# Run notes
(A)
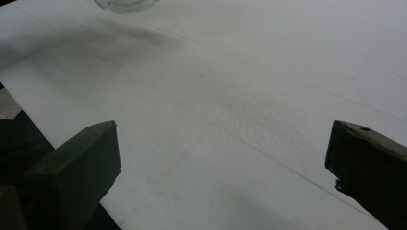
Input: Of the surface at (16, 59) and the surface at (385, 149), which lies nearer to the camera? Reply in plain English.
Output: The closer one is the surface at (385, 149).
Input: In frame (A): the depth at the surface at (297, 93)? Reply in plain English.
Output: Roughly 8.2 inches from the viewpoint.
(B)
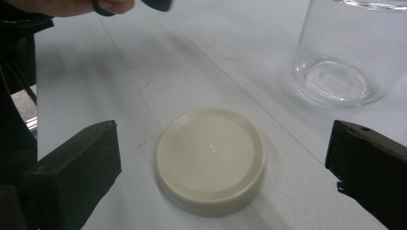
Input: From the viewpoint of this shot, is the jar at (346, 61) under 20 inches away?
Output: yes
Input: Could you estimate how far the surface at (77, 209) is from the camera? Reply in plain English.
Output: The surface at (77, 209) sits about 2.4 inches away.
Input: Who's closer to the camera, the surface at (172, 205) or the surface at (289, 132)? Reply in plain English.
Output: The closer one is the surface at (172, 205).
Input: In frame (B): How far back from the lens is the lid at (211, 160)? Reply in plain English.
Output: Looks like 5.8 inches.
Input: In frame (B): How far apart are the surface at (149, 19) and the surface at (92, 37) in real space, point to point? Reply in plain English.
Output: It's about 3.6 inches.
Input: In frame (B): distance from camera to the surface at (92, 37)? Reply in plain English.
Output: I'd say 12.3 inches.
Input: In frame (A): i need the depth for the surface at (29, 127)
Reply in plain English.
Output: I'd say 8.7 inches.
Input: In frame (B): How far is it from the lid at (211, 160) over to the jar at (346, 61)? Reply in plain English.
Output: They're about 7.1 inches apart.
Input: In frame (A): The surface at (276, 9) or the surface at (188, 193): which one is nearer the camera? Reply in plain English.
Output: The nearer one is the surface at (188, 193).
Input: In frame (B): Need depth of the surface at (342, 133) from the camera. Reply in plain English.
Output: The surface at (342, 133) sits about 3.0 inches away.
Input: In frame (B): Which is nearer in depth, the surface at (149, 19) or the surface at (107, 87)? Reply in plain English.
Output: The closer one is the surface at (107, 87).
